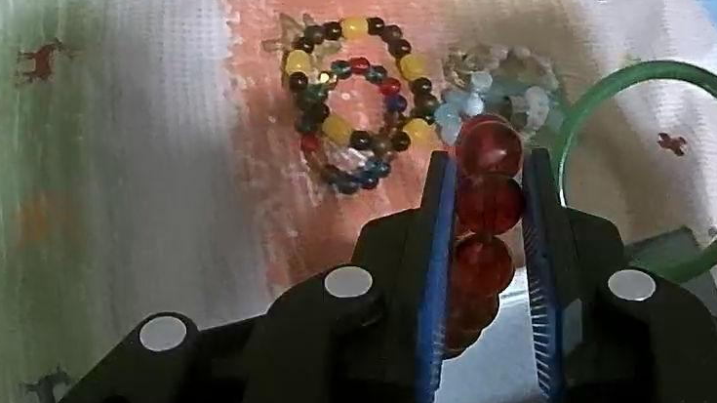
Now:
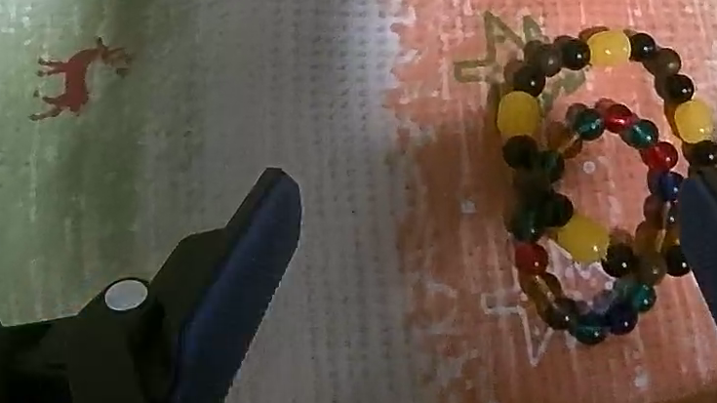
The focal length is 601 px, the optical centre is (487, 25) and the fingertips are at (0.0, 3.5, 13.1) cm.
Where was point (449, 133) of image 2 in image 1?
[260, 80]
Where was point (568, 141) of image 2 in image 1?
[331, 80]
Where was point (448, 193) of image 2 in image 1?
[260, 112]
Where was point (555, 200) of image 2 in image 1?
[320, 110]
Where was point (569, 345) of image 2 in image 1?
[336, 195]
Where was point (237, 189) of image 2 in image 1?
[140, 117]
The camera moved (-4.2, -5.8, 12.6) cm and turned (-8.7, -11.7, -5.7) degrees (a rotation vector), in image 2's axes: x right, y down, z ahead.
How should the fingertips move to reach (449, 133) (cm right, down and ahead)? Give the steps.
Match in image 1: (260, 80)
Lens distortion: small
Corrected for the turn = (260, 80) rotated by (8.7, 11.7, 5.7) degrees = (392, -28)
Shift in y = -28 - 133 = -161 px
Pixels from centre = -28 - 25 = -53 px
Depth = (focal length * move down - pixels from centre * move ahead) / shift = (601 * (-5.8) - (-53) * 12.6) / (-161) = (-3485.8 - (-667.8)) / (-161) = -2818 / (-161) = 17.5 cm
Right of the camera = (x - centre x) * depth / focal length = (449 - 487) * 17.5 / 601 = -1.1 cm
Down from the camera = (y - centre y) * depth / focal length = (133 - 25) * 17.5 / 601 = 3.1 cm
From the fingertips = (right, down, depth) - fingertips = (-1.1, 3.1, 17.5) - (0.0, 3.5, 13.1) = (-1.1, -0.4, 4.4) cm
Is that point where the fingertips would close? no
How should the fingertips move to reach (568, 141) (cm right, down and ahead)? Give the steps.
Match in image 1: (331, 80)
Lens distortion: small
Corrected for the turn = (331, 80) rotated by (8.7, 11.7, 5.7) degrees = (457, -21)
Shift in y = -21 - 141 = -162 px
Pixels from centre = -21 - 25 = -46 px
Depth = (focal length * move down - pixels from centre * move ahead) / shift = (601 * (-5.8) - (-46) * 12.6) / (-162) = (-3485.8 - (-579.6)) / (-162) = -2906.2 / (-162) = 17.9 cm
Right of the camera = (x - centre x) * depth / focal length = (568 - 487) * 17.9 / 601 = 2.4 cm
Down from the camera = (y - centre y) * depth / focal length = (141 - 25) * 17.9 / 601 = 3.5 cm
From the fingertips = (right, down, depth) - fingertips = (2.4, 3.5, 17.9) - (0.0, 3.5, 13.1) = (2.4, 0.0, 4.8) cm
Is that point where the fingertips would close? no
